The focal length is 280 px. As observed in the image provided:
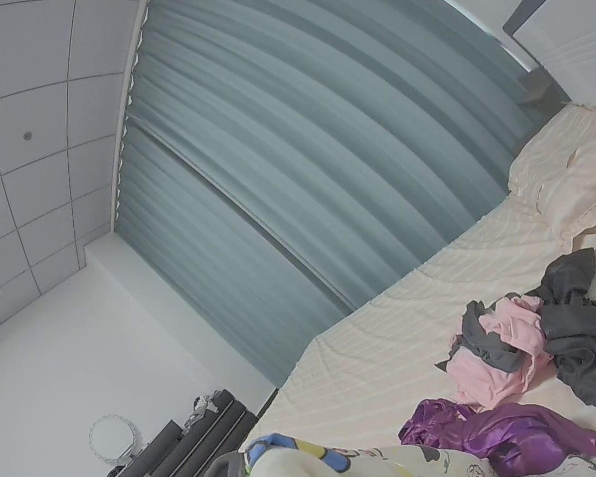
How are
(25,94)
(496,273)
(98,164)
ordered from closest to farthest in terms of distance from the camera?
1. (496,273)
2. (25,94)
3. (98,164)

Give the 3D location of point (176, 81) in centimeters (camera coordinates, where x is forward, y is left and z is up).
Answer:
(191.7, 84.0, 122.2)

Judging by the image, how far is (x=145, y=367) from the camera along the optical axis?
2611 millimetres

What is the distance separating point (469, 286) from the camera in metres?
0.848

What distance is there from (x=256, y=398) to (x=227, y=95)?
2884 mm

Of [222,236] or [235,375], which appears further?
[235,375]

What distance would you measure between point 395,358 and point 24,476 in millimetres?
3445

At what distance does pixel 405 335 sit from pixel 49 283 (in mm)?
3706

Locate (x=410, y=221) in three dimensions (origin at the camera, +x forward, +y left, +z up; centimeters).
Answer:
(165.0, -65.3, 11.4)

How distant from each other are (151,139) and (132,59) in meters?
0.705

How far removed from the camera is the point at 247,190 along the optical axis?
6.750 feet

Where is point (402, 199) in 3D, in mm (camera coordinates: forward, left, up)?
(1627, -597, 234)

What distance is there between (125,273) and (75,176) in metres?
1.278

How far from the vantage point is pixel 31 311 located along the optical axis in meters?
2.288

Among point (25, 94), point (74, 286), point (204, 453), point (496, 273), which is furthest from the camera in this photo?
point (74, 286)

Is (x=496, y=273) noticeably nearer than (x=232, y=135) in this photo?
Yes

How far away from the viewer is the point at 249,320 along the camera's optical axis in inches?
104.24

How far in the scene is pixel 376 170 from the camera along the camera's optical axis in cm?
162.9

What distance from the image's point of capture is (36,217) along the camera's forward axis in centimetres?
193.9

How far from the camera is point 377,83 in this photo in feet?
4.731

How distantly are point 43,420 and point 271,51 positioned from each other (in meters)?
3.741

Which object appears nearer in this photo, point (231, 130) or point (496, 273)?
point (496, 273)

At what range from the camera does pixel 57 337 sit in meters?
2.292
